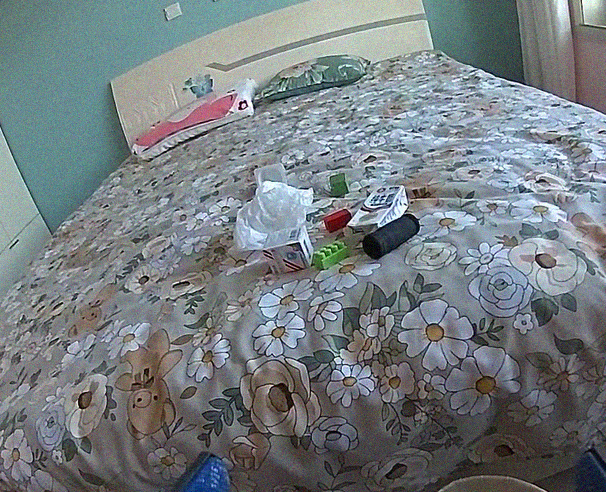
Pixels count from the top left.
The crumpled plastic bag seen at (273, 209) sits 694 millimetres from the camera.
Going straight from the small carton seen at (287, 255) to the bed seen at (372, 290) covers 153 millimetres.
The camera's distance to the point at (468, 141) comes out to 848 millimetres.
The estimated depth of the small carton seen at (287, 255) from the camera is 597 millimetres.
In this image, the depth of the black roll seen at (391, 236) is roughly 548 millimetres.
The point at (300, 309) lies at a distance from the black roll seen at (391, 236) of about 149 millimetres.
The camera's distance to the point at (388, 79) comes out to 1834 millimetres.
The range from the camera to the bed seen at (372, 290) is 488 millimetres.
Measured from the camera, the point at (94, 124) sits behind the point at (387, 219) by 1849 millimetres.
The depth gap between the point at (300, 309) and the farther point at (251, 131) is 1145 millimetres.
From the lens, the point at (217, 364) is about 483 millimetres away.
